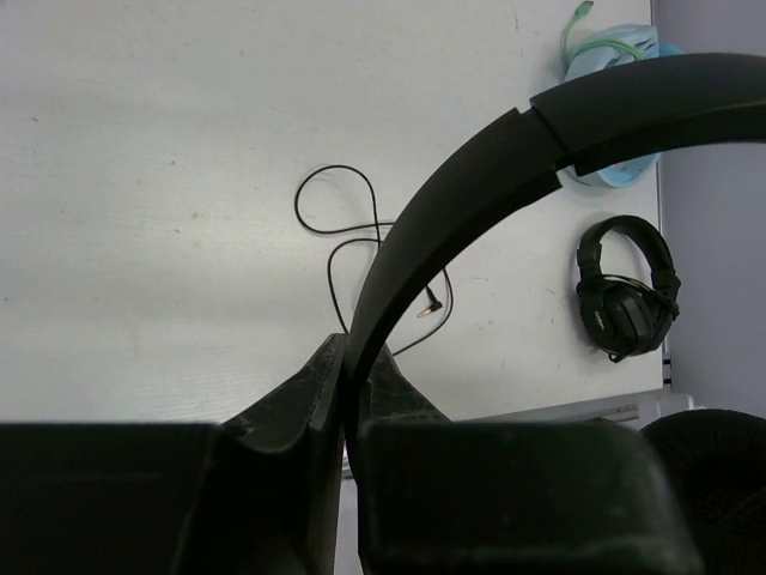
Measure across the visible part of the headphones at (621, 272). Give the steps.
True size ≈ 16.9 cm
Edge pixels: (604, 221), (649, 352)
Size in pixels = sqrt((649 - 604)^2 + (352 - 221)^2) = 139 px
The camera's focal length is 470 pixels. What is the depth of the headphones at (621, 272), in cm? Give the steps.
Depth = focal length * true size / size in pixels = 470 * 16.9 / 139 = 57.1 cm
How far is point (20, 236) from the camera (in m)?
0.332
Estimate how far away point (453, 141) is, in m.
0.515
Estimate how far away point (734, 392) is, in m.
0.668
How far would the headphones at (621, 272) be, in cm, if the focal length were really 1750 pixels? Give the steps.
Depth = focal length * true size / size in pixels = 1750 * 16.9 / 139 = 212.8 cm
